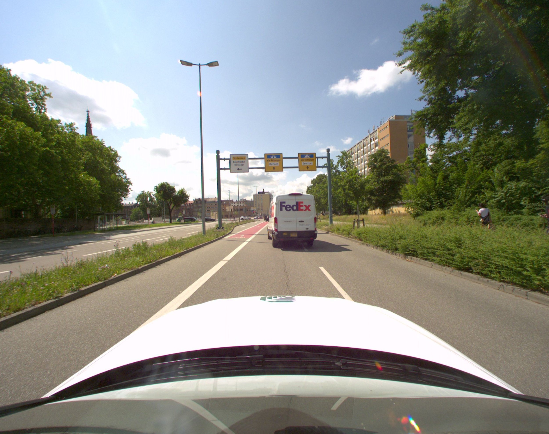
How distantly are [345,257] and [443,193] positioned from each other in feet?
57.5

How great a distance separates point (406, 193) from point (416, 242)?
1799cm

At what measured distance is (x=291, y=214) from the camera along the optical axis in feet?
31.0

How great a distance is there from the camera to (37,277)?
509 centimetres

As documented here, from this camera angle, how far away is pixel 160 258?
24.6 ft

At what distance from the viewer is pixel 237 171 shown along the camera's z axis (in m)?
20.1

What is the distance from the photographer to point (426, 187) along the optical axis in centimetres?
2007

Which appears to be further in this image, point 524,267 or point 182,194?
point 182,194

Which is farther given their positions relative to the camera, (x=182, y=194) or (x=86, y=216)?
(x=182, y=194)

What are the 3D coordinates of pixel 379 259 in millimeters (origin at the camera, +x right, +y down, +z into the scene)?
(3511, 1394, 7189)

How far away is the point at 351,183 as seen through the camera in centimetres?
1322

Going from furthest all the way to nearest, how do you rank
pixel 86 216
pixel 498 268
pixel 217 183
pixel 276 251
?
1. pixel 86 216
2. pixel 217 183
3. pixel 276 251
4. pixel 498 268

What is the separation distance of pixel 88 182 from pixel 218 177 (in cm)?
1956

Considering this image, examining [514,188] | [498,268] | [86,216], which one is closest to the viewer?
[498,268]

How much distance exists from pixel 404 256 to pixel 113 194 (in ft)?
148

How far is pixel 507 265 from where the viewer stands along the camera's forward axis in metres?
4.10

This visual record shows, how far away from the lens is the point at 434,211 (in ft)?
52.7

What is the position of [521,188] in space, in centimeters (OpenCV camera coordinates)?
(1116, -129, 967)

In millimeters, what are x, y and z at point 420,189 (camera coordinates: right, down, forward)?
(13359, -2470, 19488)

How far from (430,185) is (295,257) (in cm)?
1845

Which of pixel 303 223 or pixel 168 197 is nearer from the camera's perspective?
pixel 303 223

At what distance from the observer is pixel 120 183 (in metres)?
39.9

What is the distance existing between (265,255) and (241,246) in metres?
2.92
